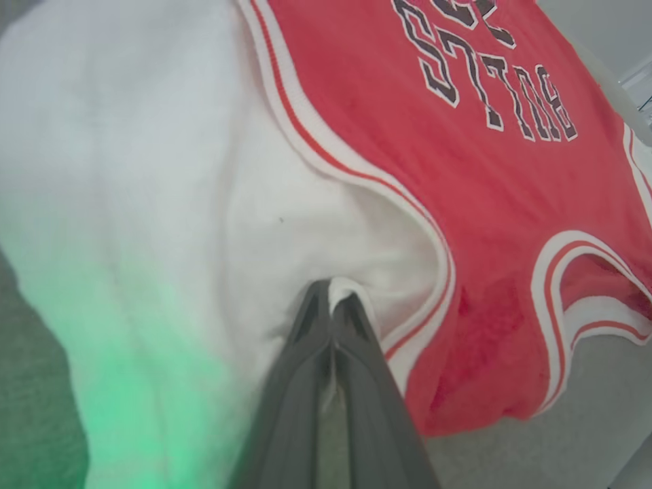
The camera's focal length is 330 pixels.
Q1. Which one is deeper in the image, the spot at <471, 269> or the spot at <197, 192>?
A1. The spot at <471, 269>

